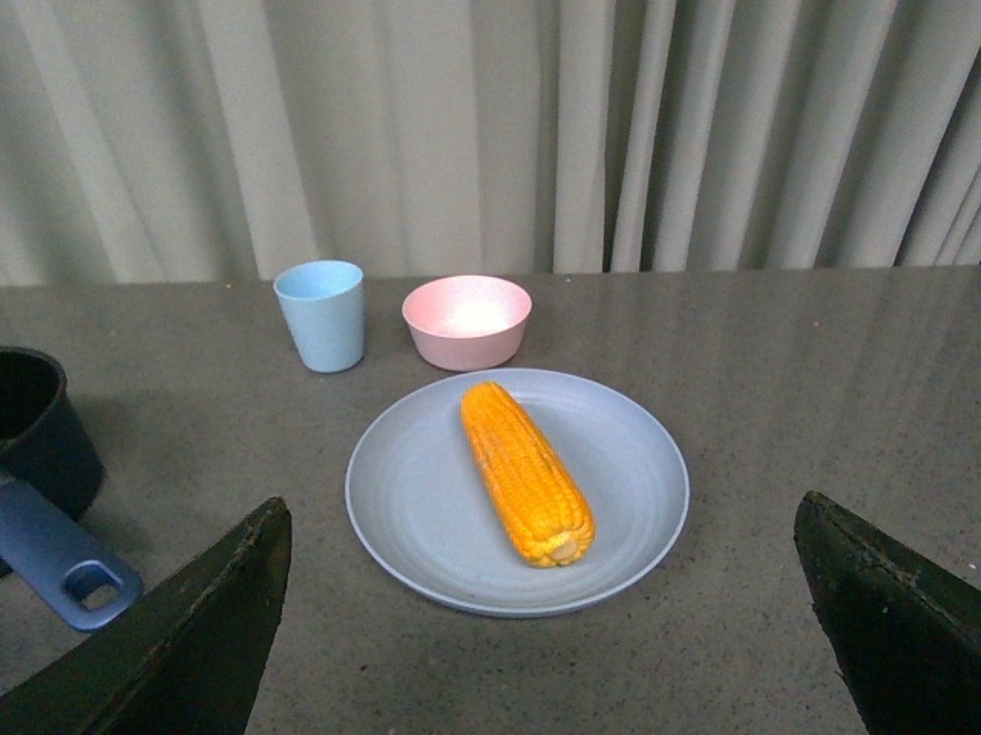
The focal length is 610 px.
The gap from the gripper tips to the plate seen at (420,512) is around 12 inches.
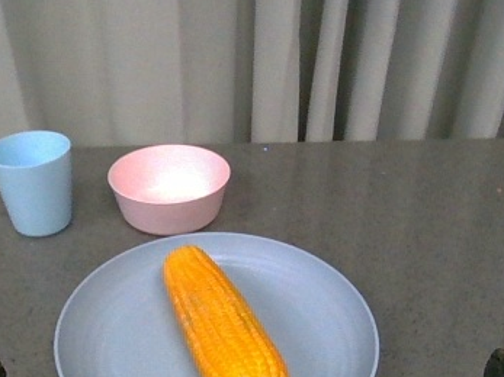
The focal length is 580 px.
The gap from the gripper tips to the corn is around 10 inches.
